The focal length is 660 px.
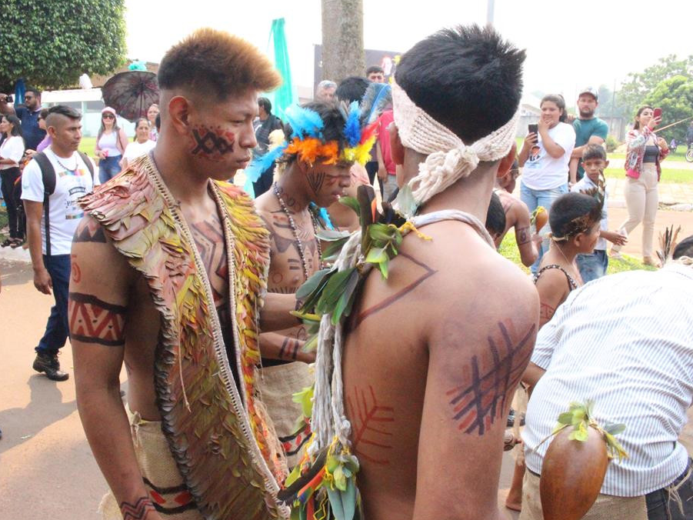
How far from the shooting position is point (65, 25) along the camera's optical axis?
13695 millimetres

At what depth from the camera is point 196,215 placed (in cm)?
221

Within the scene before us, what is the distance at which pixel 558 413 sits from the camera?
234cm

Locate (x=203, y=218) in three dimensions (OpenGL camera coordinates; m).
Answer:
(-0.49, 0.14, -2.24)

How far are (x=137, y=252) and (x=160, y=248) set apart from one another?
10 centimetres

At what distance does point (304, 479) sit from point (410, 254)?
2.21 feet

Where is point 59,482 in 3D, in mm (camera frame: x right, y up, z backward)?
(-1734, -1346, -3989)

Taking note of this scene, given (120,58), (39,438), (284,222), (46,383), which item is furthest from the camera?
(120,58)

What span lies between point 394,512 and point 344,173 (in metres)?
2.31

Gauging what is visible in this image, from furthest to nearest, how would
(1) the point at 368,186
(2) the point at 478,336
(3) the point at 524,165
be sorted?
(3) the point at 524,165, (1) the point at 368,186, (2) the point at 478,336

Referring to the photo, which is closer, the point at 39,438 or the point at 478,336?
the point at 478,336

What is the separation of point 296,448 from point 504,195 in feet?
10.2

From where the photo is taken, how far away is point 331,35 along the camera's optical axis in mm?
7427

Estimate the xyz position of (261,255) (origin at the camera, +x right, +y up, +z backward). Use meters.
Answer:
(-0.31, 0.02, -2.41)

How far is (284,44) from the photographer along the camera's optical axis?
905cm

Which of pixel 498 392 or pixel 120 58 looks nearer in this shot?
pixel 498 392

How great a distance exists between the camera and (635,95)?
65945 millimetres

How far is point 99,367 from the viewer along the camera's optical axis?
187 centimetres

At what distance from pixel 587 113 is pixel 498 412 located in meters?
8.45

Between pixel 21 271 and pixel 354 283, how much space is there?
28.3ft

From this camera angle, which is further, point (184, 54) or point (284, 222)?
point (284, 222)

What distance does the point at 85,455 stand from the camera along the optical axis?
14.2 ft

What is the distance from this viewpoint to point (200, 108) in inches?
81.9
